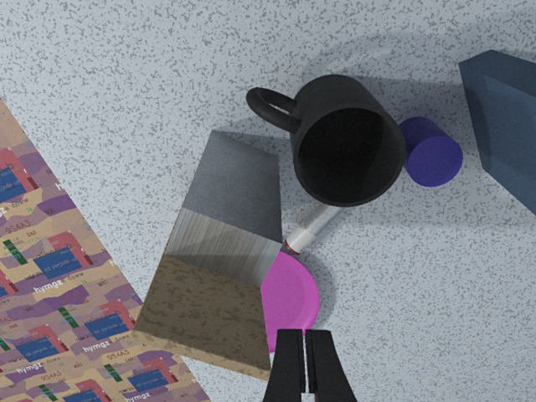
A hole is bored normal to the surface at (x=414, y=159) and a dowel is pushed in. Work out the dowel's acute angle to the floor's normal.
About 0 degrees
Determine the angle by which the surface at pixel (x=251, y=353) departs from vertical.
About 12 degrees
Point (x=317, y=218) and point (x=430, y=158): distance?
About 0.10m
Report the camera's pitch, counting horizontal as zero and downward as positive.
About 63 degrees
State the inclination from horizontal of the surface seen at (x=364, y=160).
About 90 degrees
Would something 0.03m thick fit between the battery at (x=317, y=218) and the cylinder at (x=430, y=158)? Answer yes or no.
Yes
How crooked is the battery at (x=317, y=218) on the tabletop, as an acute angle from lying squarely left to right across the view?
About 51 degrees
